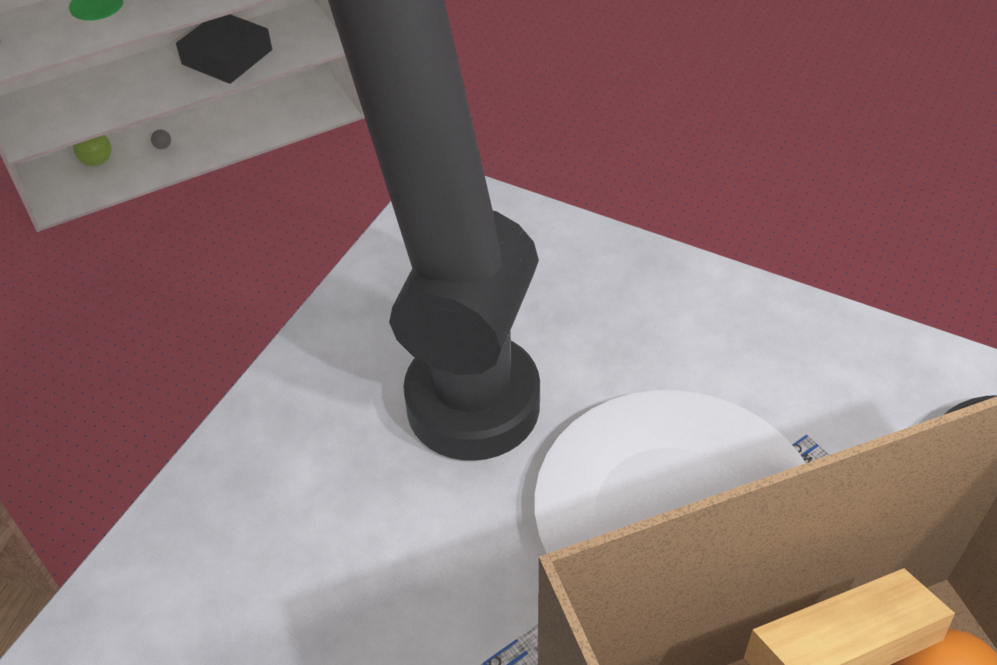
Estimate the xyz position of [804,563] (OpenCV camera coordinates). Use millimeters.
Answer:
(175, 132, 634)

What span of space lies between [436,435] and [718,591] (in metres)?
0.259

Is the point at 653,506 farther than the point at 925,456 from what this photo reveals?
Yes

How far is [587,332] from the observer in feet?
2.953

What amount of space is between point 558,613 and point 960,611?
1.166 feet

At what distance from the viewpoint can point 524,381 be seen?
824 mm

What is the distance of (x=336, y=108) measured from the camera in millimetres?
2514

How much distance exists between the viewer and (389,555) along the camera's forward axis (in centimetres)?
77.2

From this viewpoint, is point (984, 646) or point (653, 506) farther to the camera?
point (653, 506)

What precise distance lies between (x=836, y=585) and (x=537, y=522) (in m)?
0.201

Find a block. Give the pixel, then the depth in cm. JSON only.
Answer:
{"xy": [856, 627], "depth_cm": 58.4}

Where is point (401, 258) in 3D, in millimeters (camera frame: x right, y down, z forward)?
(-84, -64, 959)

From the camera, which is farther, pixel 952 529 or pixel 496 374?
pixel 496 374

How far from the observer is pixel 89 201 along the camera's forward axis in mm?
2331

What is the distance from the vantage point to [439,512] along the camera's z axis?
2.603 feet

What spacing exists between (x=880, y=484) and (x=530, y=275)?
27.3 cm

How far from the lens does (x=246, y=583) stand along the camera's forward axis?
0.760 m

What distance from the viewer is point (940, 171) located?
2.343 m
